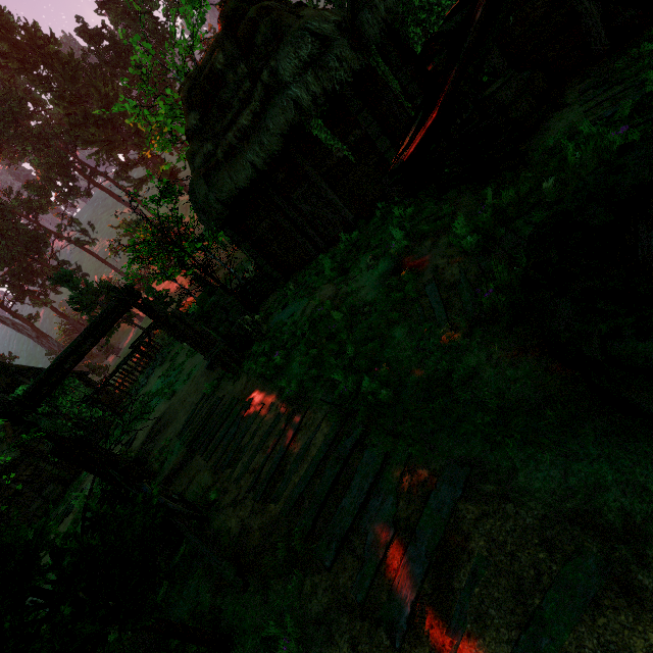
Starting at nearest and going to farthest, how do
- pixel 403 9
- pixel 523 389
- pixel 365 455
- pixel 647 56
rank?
pixel 523 389, pixel 365 455, pixel 647 56, pixel 403 9

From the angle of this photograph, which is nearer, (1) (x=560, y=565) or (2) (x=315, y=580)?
(1) (x=560, y=565)

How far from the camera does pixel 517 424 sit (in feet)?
8.86

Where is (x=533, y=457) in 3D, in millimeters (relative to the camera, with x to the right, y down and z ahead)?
(1603, 1017, 2533)

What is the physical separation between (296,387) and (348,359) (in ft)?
4.09

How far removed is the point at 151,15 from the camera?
37.4m

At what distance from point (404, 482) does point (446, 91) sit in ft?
10.3

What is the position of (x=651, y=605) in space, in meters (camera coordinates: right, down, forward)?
(1.70, 1.46, 1.71)

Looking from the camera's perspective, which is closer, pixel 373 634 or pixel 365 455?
pixel 373 634

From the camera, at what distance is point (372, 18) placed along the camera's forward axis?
6.95 meters

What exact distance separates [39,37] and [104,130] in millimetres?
10040

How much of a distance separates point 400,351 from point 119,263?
260ft

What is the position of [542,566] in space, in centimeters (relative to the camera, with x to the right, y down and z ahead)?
(139, 155, 210)

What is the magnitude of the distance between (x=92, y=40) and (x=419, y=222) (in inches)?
2193

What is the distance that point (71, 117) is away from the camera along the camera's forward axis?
132 ft

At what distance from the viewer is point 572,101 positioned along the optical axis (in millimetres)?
5539

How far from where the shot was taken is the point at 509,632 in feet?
6.62

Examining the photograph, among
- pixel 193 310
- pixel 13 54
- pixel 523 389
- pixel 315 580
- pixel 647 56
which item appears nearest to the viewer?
pixel 523 389

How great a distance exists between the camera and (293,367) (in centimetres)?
660

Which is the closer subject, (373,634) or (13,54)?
(373,634)

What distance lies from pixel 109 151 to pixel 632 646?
184 feet

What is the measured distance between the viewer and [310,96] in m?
7.67

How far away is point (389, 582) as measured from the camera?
2.71 meters
